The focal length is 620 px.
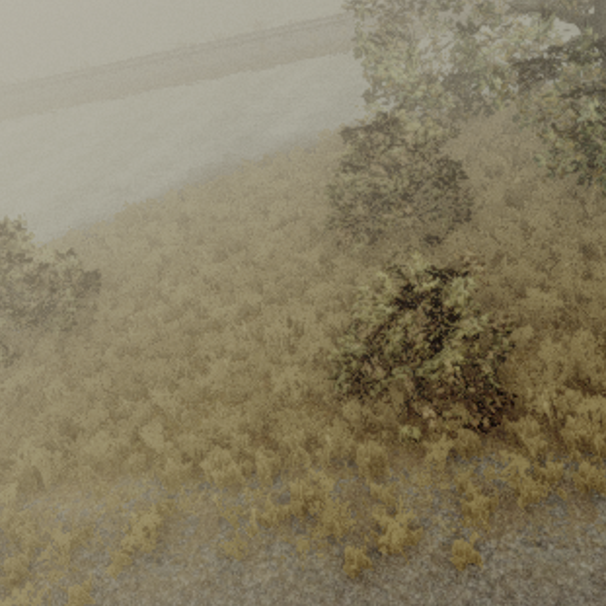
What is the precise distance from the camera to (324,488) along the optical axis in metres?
10.1

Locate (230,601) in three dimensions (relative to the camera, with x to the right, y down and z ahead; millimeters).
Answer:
(-1011, 3708, 8935)

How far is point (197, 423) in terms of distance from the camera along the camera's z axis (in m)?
11.7

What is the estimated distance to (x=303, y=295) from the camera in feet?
46.4

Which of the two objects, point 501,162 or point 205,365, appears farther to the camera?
point 501,162

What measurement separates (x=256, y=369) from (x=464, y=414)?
381 centimetres

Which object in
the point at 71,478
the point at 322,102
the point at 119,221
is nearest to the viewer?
the point at 71,478

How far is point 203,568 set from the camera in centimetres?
933

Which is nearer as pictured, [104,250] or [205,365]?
[205,365]

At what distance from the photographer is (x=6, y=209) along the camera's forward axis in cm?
2156

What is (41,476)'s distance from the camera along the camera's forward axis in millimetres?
10823

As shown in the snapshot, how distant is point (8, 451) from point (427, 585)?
7220 mm

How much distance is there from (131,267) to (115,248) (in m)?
1.26

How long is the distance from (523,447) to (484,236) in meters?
5.80

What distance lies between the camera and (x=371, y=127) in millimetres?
12911

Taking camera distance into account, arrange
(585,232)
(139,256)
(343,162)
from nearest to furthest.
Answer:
(585,232) → (343,162) → (139,256)

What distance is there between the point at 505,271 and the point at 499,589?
6.13 m

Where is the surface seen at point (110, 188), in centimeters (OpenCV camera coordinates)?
(-690, -411, 2126)

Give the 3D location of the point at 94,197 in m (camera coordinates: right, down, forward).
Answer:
(-7.30, -3.68, 20.80)

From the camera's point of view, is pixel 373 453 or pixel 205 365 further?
pixel 205 365

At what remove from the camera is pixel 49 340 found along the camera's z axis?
524 inches

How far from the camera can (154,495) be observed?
34.1 feet

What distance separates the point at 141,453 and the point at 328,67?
22152mm
